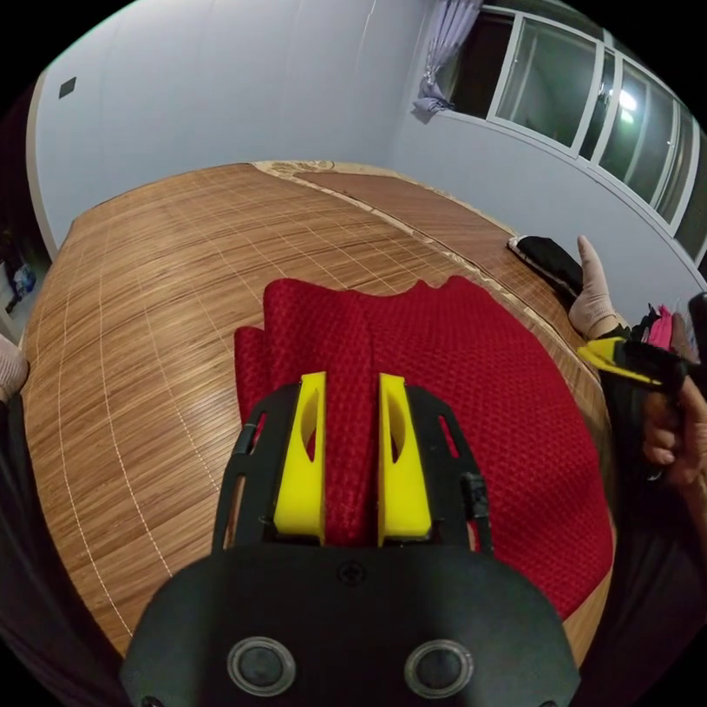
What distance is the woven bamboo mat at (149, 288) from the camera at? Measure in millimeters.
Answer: 279 mm
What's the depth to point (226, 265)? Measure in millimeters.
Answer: 336 mm
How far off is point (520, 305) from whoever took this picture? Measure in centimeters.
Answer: 43.8 cm
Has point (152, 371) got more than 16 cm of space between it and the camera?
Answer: yes
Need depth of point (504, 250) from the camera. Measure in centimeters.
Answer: 69.2 cm
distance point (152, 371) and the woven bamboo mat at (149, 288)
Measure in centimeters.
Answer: 16.7 cm
